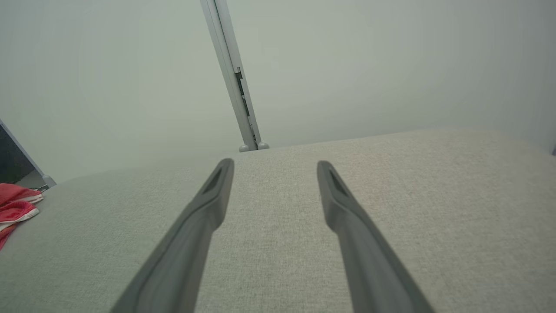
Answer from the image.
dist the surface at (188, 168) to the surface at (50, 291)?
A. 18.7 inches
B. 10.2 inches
B. 10.2 inches
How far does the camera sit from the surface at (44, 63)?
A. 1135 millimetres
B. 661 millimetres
B. 661 millimetres
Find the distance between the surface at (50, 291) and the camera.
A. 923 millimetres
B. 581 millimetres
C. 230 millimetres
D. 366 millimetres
C. 230 millimetres
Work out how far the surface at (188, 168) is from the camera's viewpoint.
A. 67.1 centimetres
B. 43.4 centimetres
B. 43.4 centimetres
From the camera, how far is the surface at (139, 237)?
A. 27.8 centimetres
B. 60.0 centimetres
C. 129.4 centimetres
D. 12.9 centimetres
A. 27.8 centimetres
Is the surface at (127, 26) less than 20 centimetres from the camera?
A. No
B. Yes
A. No
